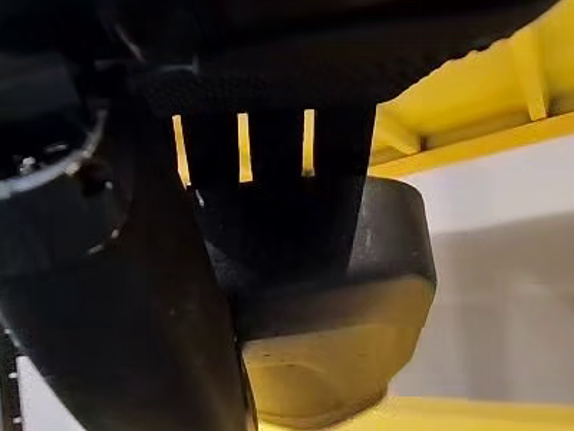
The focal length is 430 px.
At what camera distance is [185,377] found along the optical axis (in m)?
0.071

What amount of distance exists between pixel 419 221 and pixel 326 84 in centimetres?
4.8

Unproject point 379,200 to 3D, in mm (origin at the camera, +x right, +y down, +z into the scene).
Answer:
(19, -3, 96)

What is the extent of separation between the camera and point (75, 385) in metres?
0.066

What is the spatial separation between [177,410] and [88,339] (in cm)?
2.3

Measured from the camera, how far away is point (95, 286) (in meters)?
0.058

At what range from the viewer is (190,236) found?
6.8 centimetres

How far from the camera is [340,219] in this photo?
0.306 feet

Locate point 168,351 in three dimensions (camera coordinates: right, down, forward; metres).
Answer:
(-0.020, 0.022, 0.068)

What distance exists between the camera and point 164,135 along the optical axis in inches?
2.55

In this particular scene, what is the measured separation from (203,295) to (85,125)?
0.032m

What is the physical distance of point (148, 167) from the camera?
0.061 m

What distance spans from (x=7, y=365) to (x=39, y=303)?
0.648 meters

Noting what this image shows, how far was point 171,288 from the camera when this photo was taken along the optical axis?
0.212 feet

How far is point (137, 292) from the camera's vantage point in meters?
0.061

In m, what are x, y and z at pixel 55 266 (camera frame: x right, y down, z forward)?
(-0.032, 0.007, 0.056)

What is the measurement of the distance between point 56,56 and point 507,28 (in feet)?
0.183
